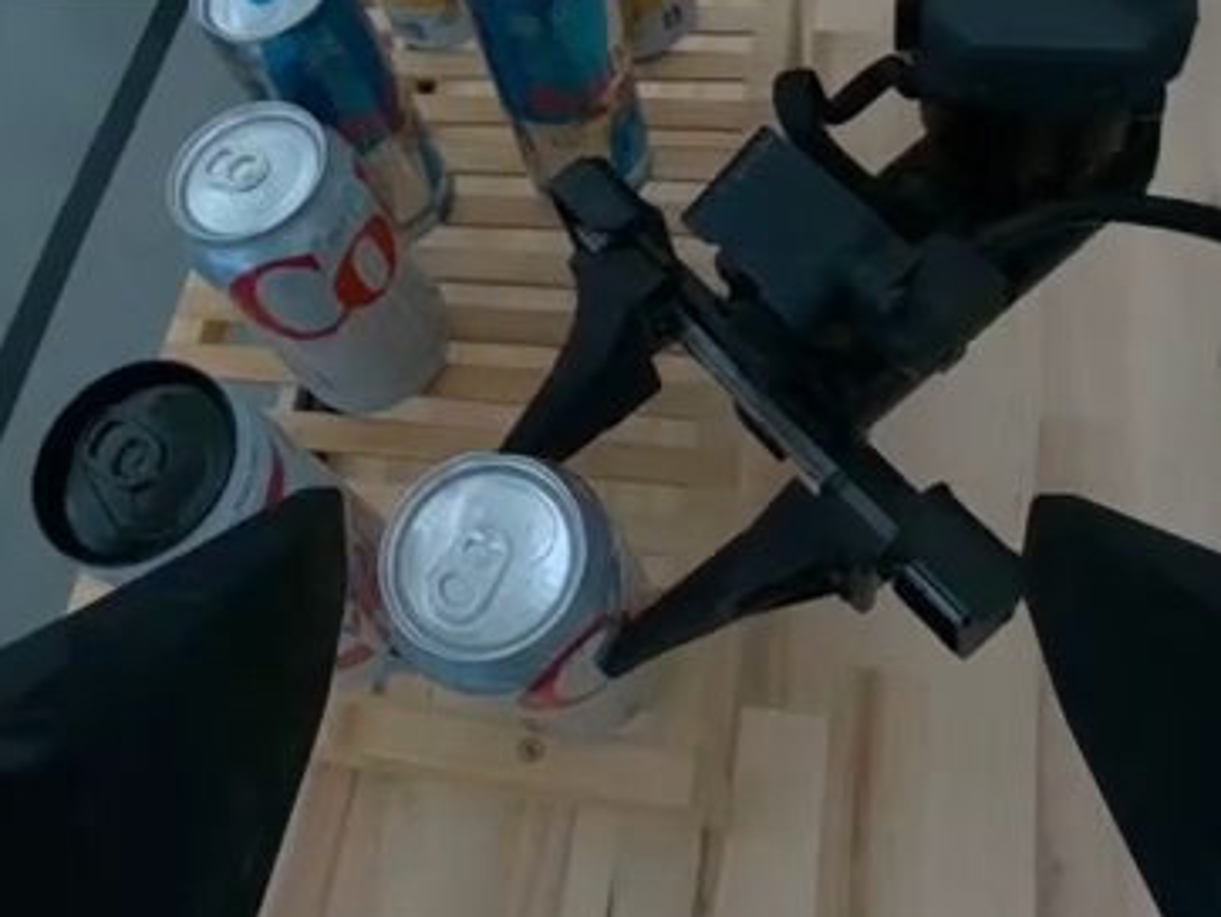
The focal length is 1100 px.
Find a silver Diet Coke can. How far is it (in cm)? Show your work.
Location: (514, 584)
Endpoints: (385, 532), (618, 622)
Size in pixels = √((618 - 385)² + (622 - 532)²) = 250 px
Physical size ≈ 6.3 cm
Distance from the camera = focal length · physical size / size in pixels = 1100 · 6.3 / 250 = 27.7 cm
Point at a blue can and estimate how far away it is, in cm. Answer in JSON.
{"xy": [281, 11], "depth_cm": 35.8}
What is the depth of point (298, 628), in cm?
9.0
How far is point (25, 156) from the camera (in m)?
2.04
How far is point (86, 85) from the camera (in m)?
2.10
